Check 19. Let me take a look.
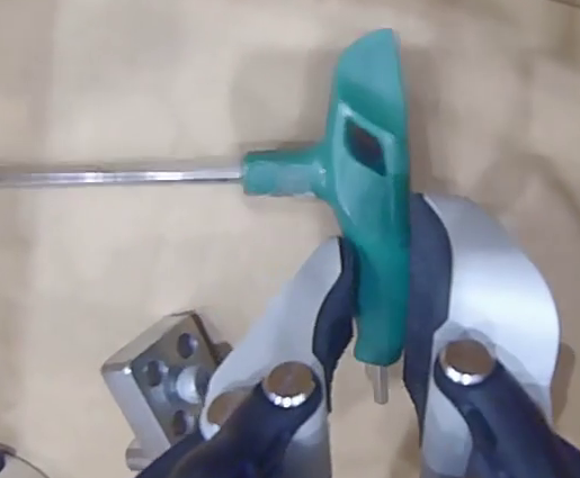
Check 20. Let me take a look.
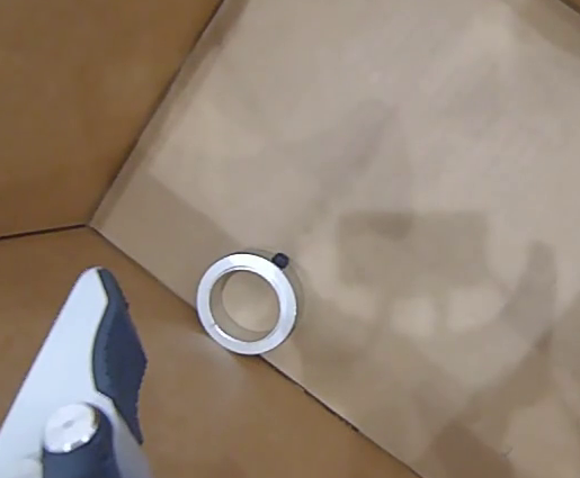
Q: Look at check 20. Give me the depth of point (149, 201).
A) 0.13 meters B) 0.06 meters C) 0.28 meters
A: C) 0.28 meters
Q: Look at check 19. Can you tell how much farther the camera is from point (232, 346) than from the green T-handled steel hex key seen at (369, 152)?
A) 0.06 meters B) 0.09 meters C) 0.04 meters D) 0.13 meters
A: C) 0.04 meters
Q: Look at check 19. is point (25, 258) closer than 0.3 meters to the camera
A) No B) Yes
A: B) Yes
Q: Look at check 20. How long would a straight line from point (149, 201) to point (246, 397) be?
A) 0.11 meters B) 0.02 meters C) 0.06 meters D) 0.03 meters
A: A) 0.11 meters
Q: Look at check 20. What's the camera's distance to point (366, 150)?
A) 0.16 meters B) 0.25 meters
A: B) 0.25 meters
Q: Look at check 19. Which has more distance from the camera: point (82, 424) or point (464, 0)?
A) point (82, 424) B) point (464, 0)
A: A) point (82, 424)
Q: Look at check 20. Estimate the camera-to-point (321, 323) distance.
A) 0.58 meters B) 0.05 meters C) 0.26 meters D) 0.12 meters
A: C) 0.26 meters
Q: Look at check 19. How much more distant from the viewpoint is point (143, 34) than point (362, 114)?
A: 0.02 meters
